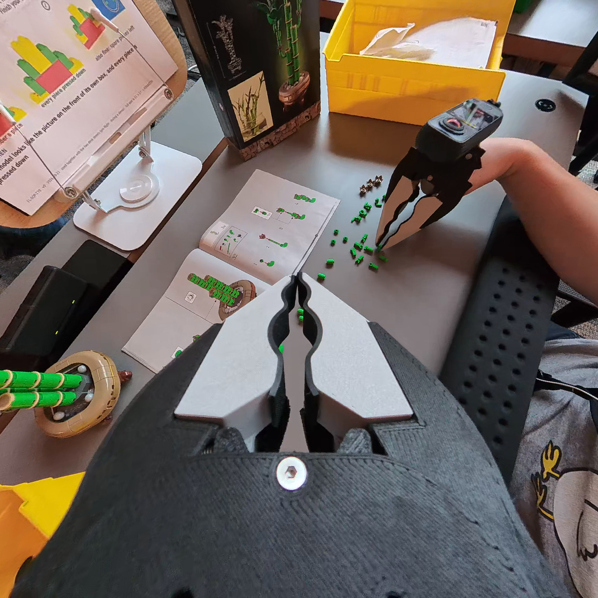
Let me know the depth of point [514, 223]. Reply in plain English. The depth is 37.5 cm.
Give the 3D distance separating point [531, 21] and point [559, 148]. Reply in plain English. Looks like 33.0 cm.
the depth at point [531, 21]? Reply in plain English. 52.2 cm, roughly.
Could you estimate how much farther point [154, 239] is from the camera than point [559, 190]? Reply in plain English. My estimate is 12.7 cm.
